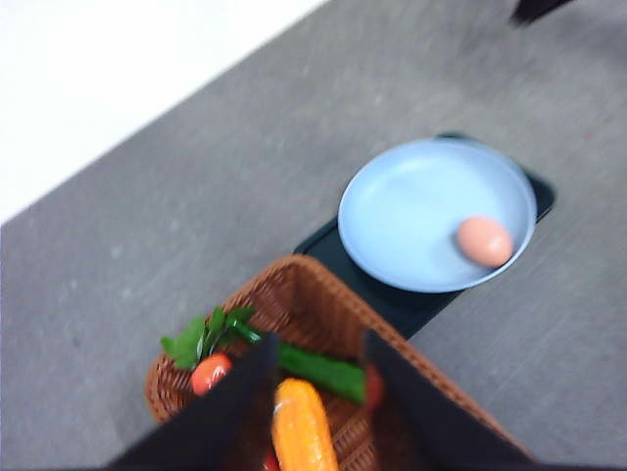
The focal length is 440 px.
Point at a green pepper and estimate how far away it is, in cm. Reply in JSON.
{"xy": [343, 378], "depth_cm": 38.8}
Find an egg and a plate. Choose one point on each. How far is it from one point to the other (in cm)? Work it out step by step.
Egg: at (484, 240), depth ≈ 44.7 cm
Plate: at (406, 203), depth ≈ 53.1 cm
Difference in the image plane ≈ 7.6 cm
Depth difference = 53.1 - 44.7 = 8.4 cm
Total distance = √(difference in the image plane² + depth difference²) = √(7.6² + 8.4²) = 11.3 cm
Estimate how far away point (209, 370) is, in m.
0.387
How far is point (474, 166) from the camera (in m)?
0.531
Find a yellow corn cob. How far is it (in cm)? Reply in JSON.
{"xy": [301, 434], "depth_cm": 35.2}
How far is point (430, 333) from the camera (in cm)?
43.8
